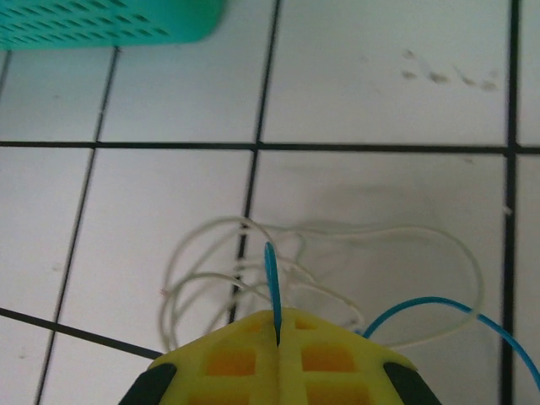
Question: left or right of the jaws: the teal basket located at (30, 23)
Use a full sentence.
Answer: Compared with the jaws, the teal basket is off to the left.

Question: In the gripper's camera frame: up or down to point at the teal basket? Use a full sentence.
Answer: Per the wrist feed, pointing the jaws at the teal basket needs a move up.

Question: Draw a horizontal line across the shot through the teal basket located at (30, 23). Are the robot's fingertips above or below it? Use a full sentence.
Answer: The robot's fingertips appear below the teal basket located at (30, 23) in the shot.

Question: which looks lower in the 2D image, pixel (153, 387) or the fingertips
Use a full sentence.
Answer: In the 2D image, pixel (153, 387) appears lower than the fingertips.

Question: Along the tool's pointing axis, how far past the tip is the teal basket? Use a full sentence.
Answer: Moving straight along its axis, the tool tip reaches the level of the teal basket after 123 mm.

